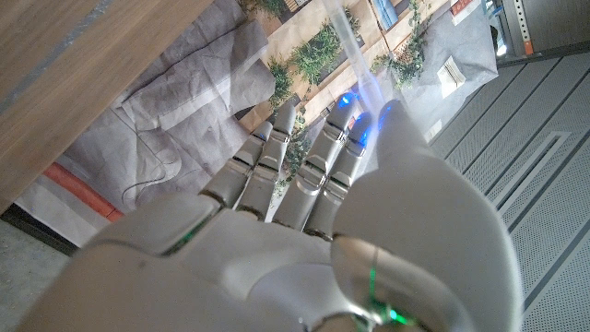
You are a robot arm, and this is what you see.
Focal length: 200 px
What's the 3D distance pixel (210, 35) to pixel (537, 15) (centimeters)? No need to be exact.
228 centimeters
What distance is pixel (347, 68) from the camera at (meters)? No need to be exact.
0.69 meters
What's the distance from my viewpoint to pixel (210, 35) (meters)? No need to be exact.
0.58 meters
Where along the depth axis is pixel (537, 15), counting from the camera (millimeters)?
1480 millimeters
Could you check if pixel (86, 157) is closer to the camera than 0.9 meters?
yes
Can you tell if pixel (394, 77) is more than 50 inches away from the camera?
no
